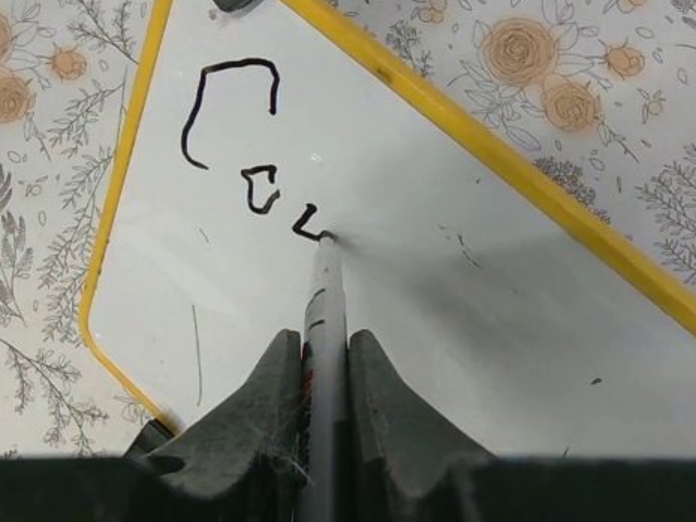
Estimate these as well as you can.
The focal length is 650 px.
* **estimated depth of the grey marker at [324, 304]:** 151 millimeters
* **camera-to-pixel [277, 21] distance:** 170 millimeters
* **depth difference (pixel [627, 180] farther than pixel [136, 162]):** 114 millimeters
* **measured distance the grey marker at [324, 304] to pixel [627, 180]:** 246 millimeters
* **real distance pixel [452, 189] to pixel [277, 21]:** 64 millimeters
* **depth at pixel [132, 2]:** 363 millimeters
